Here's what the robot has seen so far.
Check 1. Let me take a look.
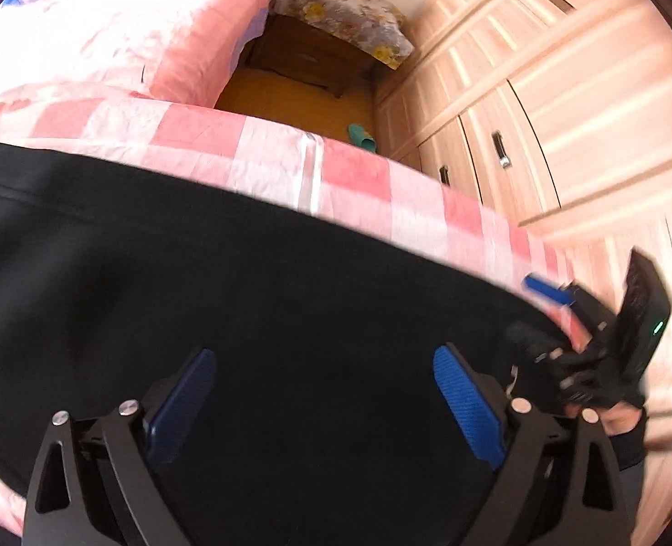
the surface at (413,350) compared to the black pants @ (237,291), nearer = black pants @ (237,291)
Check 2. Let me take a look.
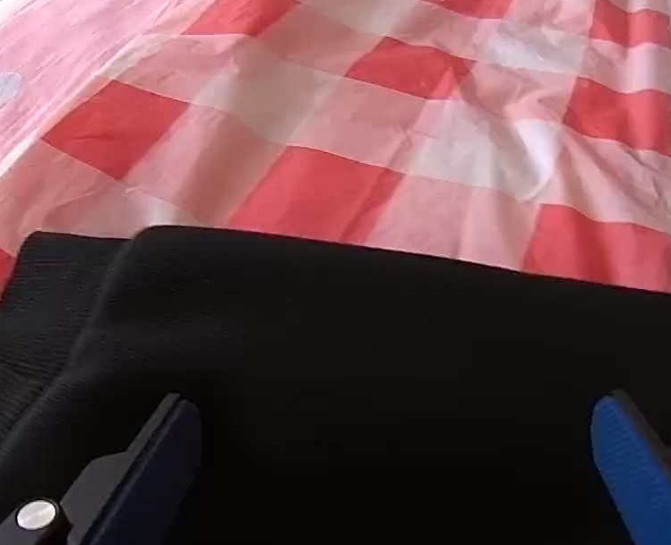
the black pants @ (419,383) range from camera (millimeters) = 132
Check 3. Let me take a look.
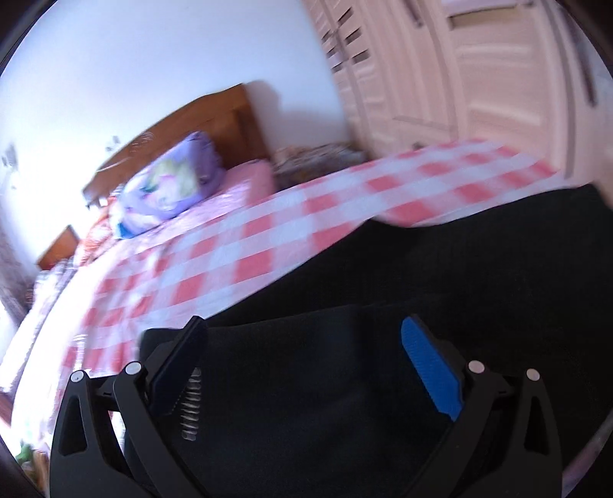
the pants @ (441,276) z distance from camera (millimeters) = 182
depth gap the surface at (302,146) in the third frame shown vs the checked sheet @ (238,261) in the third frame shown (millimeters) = 1308
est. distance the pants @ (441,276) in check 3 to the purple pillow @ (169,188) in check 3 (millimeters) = 1183
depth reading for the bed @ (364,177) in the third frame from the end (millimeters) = 195
